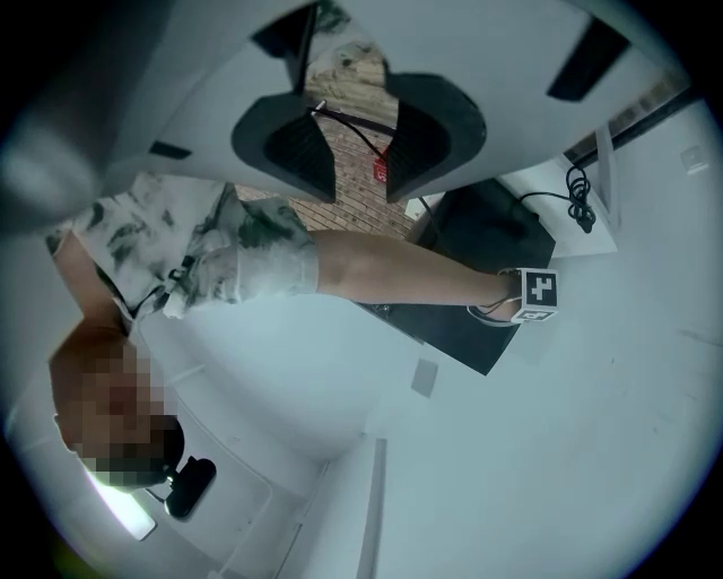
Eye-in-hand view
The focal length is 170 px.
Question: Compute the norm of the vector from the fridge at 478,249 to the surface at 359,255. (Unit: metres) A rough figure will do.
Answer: 0.3

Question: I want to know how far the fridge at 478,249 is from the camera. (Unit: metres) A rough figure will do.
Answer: 0.4

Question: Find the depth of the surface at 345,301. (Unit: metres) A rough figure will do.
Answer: 1.2

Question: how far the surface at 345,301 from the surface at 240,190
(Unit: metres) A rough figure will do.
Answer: 1.7

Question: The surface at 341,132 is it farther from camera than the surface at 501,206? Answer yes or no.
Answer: Yes

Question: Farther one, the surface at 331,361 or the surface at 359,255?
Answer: surface at 331,361

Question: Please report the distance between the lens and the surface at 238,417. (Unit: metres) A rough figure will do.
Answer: 1.4

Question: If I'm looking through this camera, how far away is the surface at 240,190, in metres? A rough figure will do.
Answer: 1.5

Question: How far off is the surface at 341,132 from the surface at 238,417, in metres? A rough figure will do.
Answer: 3.1

